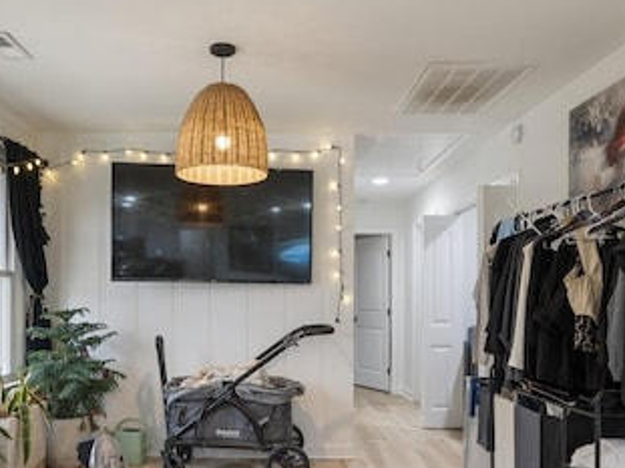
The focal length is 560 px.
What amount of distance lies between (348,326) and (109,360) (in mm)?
1893

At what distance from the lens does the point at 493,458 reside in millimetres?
3256

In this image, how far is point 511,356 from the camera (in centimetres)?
289

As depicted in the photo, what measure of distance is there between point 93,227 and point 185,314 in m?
1.02

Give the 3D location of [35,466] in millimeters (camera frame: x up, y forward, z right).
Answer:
(-1558, 3398, -1862)

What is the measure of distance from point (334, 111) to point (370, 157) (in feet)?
5.75

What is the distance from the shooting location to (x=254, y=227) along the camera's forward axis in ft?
14.1

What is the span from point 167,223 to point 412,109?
1946 mm

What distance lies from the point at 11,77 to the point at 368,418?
455cm

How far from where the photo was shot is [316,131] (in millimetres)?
4522

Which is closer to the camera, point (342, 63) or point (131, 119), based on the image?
point (342, 63)

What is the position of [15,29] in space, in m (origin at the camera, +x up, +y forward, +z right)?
(1.02, 2.80, -1.50)

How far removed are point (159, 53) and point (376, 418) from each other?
14.2 feet

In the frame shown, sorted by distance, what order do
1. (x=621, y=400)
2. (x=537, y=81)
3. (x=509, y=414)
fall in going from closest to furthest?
(x=621, y=400) → (x=509, y=414) → (x=537, y=81)

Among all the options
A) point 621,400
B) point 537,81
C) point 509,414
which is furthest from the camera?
point 537,81

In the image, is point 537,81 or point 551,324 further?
point 537,81

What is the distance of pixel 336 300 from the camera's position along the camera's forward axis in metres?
4.45

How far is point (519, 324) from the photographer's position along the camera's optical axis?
289 centimetres

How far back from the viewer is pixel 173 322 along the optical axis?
4.30 metres

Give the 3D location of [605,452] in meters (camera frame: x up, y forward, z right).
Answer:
(-0.94, 2.42, 1.23)

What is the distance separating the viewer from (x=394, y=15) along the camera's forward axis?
283 cm

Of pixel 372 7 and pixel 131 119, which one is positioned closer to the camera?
pixel 372 7

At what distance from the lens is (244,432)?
362cm
